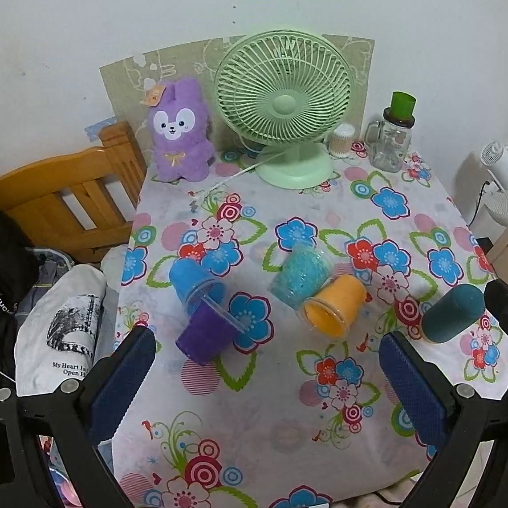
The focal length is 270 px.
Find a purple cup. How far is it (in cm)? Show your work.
Pixel: (212, 330)
Edges: (189, 319), (225, 348)
Apparent size = sqrt((225 - 189)**2 + (348 - 319)**2) = 46 px
Physical size ~ 6.0 cm
Depth = focal length * physical size / apparent size = 270 * 6.0 / 46 = 35.2 cm
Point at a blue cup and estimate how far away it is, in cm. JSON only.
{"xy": [194, 282], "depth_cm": 36.3}
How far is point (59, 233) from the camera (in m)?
0.733
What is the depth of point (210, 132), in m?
0.607
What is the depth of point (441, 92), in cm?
54.4
